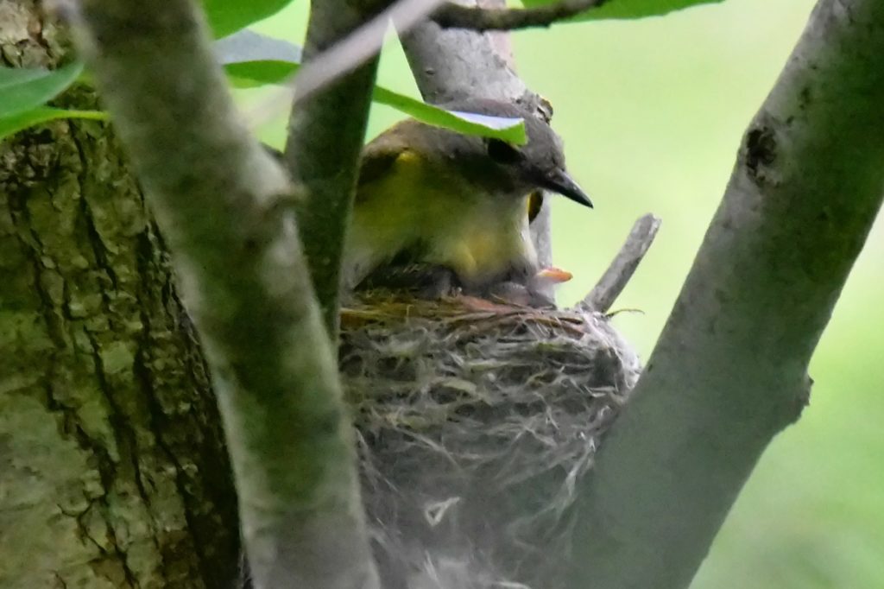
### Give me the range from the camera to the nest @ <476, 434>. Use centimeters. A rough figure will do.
34 cm.

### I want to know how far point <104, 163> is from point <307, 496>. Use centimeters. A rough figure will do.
8 cm.

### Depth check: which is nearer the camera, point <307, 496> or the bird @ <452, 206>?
Point <307, 496>.

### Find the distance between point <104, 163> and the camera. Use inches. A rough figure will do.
11 in.

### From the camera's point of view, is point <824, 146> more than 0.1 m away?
Yep.

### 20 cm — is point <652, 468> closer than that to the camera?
Nope.

